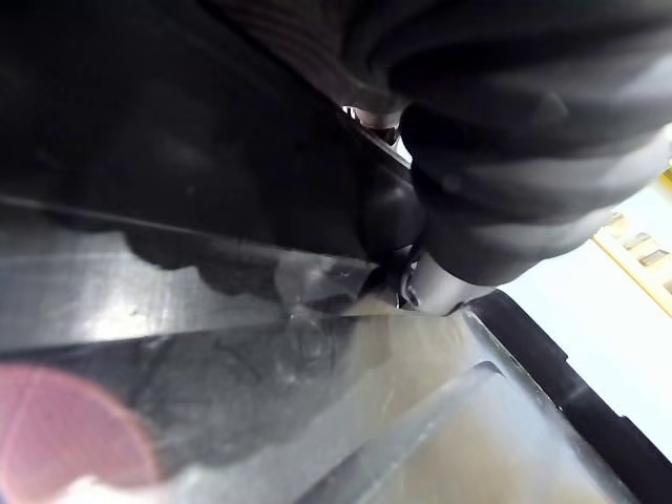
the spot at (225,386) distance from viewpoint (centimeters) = 9.1
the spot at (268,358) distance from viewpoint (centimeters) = 10.5
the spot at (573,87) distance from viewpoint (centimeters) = 5.0
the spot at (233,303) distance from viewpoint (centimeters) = 10.3
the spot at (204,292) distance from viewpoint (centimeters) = 9.5
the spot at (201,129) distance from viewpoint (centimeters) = 7.8
